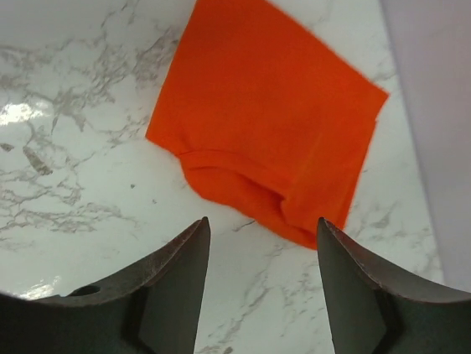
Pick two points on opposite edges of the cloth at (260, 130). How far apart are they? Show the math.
True size: about 18.8 cm
Endpoints: (225, 204), (309, 33)
Size in the image = sqrt((309 - 225)^2 + (204 - 33)^2) = 191 px
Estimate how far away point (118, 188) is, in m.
0.276
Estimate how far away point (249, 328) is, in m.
0.332
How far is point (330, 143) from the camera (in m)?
0.341
